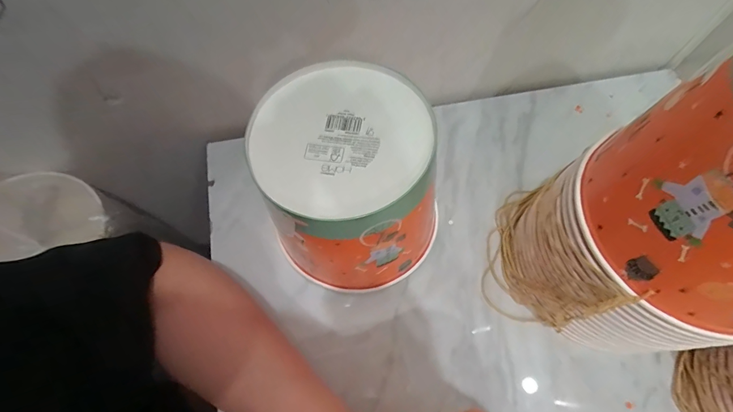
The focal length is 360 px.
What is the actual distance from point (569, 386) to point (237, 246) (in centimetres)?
32.4

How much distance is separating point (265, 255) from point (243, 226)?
3.9cm

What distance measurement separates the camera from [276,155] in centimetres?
25.1

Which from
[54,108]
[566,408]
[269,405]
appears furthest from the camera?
[54,108]

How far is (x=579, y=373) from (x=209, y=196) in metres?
0.39

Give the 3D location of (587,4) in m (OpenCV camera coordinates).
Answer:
(0.218, -0.199, 0.357)

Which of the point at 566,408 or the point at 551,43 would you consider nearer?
the point at 566,408

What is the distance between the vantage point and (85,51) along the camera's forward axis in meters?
0.28

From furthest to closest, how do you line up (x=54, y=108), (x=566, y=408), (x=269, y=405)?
(x=54, y=108) → (x=566, y=408) → (x=269, y=405)

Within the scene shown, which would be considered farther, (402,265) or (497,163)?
(497,163)

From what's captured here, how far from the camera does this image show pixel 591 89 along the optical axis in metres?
0.46

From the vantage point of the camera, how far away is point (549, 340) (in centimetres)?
32.7

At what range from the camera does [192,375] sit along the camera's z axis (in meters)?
0.25

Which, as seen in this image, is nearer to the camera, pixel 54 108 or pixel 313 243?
pixel 313 243

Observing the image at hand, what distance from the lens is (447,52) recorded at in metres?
0.38

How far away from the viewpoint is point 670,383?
309 mm

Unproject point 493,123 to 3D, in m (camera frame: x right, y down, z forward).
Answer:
(0.150, -0.098, 0.427)

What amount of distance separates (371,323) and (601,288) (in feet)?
0.60

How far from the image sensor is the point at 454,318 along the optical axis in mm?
331

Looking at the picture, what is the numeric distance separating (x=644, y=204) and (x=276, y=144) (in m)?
0.23

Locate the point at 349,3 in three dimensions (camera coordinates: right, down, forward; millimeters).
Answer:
(-14, -174, 310)

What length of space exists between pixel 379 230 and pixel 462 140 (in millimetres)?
217

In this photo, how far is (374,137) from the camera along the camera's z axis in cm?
25.4
